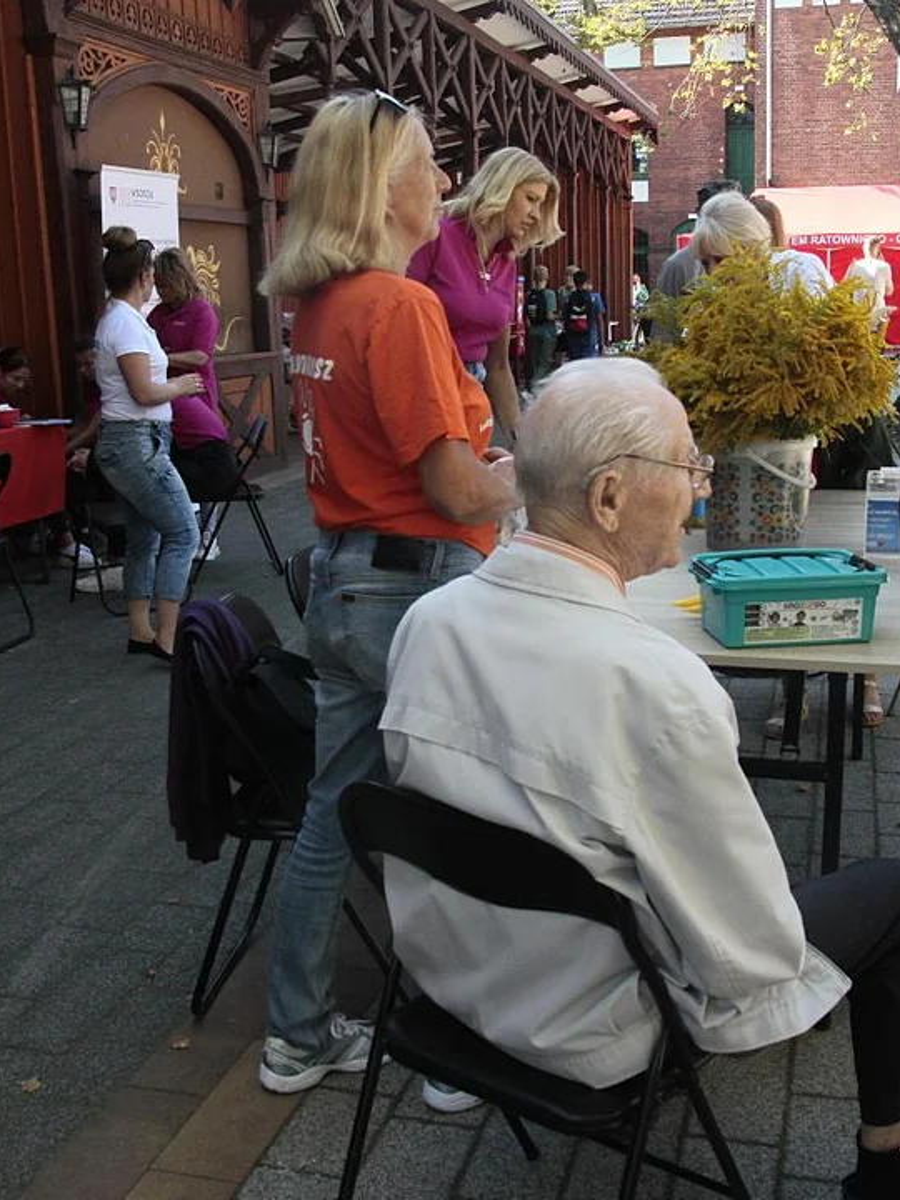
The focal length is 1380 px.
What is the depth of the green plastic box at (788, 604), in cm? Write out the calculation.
Edges: (698, 592), (886, 583)
Actual span ≈ 34.8 cm
Span in pixels = sqrt((886 - 698)^2 + (592 - 583)^2) = 188 px
Depth = focal length * actual span / span in pixels = 1380 * 34.8 / 188 = 255.4 cm
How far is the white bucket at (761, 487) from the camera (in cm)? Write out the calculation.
Edges: (760, 440), (759, 549)
Actual span ≈ 24.2 cm
Span in pixels = sqrt((760 - 759)^2 + (549 - 440)^2) = 109 px
Depth = focal length * actual span / span in pixels = 1380 * 24.2 / 109 = 306.4 cm
